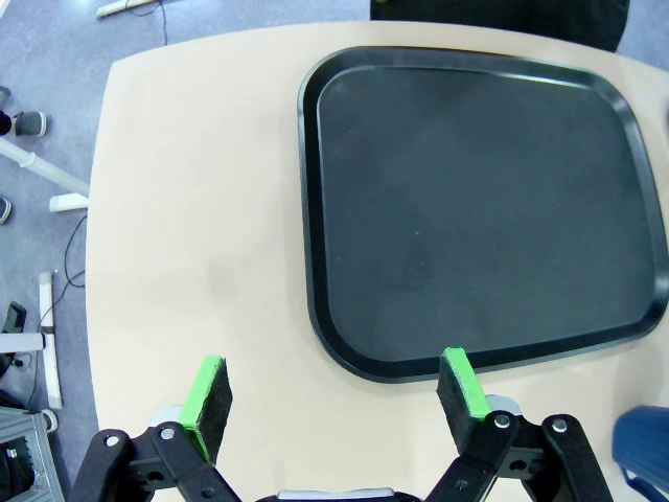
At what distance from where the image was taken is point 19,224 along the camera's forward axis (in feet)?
3.737

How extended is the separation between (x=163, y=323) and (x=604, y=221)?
15.09 inches

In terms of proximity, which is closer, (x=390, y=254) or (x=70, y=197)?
(x=390, y=254)

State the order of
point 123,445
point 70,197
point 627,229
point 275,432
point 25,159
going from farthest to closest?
point 70,197, point 25,159, point 627,229, point 275,432, point 123,445

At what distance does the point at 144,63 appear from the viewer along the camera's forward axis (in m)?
0.299

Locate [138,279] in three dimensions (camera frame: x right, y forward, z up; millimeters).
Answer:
(-153, 270, -18)

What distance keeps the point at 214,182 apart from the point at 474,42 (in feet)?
0.895

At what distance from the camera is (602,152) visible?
0.950 ft

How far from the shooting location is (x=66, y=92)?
4.070 ft

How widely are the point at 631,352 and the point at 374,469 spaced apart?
25.7cm

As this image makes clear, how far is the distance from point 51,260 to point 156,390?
1245 mm

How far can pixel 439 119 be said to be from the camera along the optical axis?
28.9 centimetres

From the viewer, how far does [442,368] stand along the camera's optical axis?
13.1 cm

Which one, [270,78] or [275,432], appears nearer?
[275,432]

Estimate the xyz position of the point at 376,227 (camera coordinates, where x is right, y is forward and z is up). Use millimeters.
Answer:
(31, 274, 22)

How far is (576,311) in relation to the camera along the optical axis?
0.877 feet

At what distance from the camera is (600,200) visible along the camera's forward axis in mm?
282

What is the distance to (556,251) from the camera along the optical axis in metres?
0.274

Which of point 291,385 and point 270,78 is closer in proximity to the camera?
point 291,385

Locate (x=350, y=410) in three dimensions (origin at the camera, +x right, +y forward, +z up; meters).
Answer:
(0.012, 0.259, -0.111)

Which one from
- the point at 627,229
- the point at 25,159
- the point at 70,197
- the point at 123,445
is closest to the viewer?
the point at 123,445

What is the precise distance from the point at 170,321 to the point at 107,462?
20.8 centimetres

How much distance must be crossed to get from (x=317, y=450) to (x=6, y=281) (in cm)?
155.0
